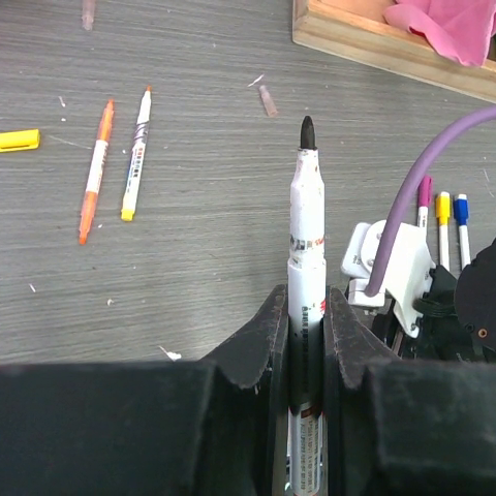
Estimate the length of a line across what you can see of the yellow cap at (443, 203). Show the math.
Real size ~ 3.8 cm
Edge pixels: (443, 192), (443, 224)
Size in pixels = 224 - 192 = 32 px
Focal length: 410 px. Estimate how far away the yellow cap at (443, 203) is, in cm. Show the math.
Depth = focal length * real size / size in pixels = 410 * 3.8 / 32 = 48.7 cm
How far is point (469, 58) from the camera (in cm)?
45.9
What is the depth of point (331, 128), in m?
0.451
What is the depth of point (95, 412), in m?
0.032
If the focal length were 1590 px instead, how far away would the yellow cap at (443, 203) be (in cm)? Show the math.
Depth = focal length * real size / size in pixels = 1590 * 3.8 / 32 = 188.8 cm
